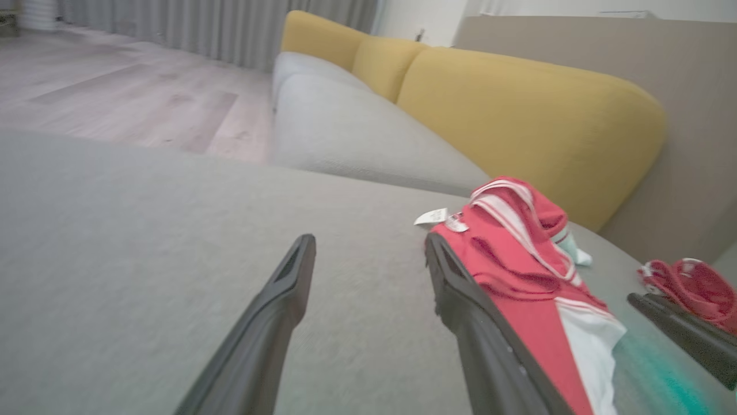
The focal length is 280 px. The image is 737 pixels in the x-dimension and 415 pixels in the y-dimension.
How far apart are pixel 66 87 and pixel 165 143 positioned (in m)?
0.71

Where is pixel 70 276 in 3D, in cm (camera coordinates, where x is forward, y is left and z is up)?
(15.1, 16.8, -3.2)

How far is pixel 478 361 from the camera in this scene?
0.07 metres

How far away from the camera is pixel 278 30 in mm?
2897

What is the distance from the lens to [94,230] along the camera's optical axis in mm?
182

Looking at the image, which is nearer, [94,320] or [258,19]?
[94,320]

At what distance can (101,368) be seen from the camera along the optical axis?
12.1cm

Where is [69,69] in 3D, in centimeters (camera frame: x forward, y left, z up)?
(143.3, 162.9, 82.1)

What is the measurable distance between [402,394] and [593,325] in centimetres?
19.8

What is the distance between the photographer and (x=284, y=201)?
282mm

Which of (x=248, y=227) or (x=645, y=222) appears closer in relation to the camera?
(x=248, y=227)

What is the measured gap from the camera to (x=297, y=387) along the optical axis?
5.55 inches

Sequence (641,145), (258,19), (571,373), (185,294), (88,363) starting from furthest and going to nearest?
(258,19)
(641,145)
(571,373)
(185,294)
(88,363)

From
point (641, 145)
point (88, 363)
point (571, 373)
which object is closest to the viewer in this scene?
point (88, 363)

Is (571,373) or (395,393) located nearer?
(395,393)

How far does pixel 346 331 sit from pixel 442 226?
0.17 m

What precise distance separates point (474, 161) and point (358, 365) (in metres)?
0.88

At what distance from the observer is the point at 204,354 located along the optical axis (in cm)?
14.0

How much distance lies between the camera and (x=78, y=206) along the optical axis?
196 mm

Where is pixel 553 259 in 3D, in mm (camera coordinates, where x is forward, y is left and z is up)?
(309, -205, -44)

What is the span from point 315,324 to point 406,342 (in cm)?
5.9

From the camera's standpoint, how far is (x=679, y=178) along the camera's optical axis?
657 millimetres

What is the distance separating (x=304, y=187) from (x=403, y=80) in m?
1.47
